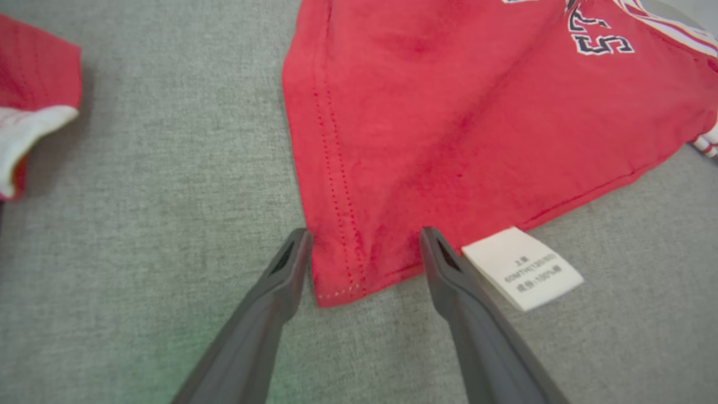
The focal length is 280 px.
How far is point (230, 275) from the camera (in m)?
0.086
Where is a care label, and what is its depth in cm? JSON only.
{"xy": [521, 270], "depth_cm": 9.2}
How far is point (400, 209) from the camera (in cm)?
10.6
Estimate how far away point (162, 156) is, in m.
0.094
